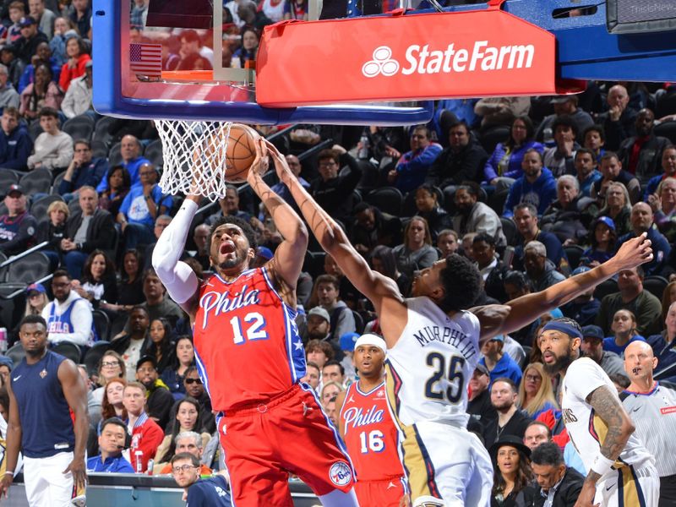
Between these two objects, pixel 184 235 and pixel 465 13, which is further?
pixel 184 235

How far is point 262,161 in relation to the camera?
1183cm

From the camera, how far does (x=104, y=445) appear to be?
18034 mm

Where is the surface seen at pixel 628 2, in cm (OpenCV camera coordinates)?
(109, -94, 846)

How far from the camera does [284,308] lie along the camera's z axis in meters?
11.5

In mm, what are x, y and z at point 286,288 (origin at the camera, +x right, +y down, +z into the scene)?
(-265, 182, 11682)

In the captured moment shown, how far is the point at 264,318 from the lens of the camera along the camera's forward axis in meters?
11.4

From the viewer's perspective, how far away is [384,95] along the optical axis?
33.8ft

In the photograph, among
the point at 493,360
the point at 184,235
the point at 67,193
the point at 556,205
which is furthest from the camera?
the point at 67,193

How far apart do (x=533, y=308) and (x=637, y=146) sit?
11.5 m

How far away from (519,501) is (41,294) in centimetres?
1069

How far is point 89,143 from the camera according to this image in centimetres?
2919

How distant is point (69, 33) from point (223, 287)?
22.5 metres

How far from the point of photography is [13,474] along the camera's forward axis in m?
17.6

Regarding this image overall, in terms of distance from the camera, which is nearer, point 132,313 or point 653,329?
point 653,329

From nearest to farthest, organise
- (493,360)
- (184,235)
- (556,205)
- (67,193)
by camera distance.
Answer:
(184,235)
(493,360)
(556,205)
(67,193)

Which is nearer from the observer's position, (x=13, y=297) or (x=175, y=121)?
(x=175, y=121)

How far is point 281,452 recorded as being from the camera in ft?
36.4

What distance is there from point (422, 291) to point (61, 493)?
6609mm

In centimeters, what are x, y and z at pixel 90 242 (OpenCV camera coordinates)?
(-273, -13, 2489)

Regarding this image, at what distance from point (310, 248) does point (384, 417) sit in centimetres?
1166

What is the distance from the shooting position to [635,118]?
928 inches

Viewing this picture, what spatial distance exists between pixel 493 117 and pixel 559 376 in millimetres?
9982
